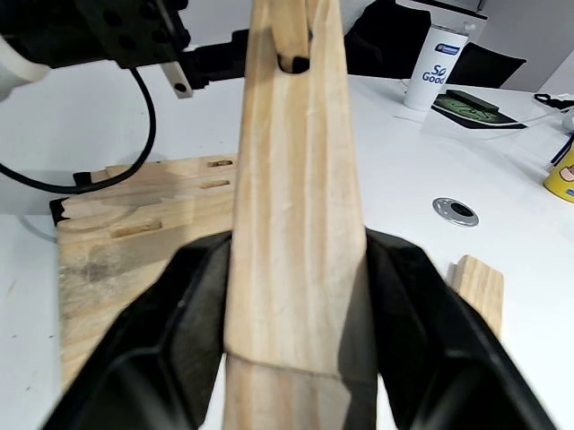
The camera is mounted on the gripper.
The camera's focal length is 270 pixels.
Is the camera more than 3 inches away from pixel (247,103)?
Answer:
yes
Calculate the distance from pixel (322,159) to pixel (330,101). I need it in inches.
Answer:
0.9
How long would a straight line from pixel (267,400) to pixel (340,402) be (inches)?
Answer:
0.7
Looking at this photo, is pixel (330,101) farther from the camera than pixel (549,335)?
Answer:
no
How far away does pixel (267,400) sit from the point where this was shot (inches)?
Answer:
2.6
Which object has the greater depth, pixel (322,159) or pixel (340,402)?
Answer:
pixel (322,159)
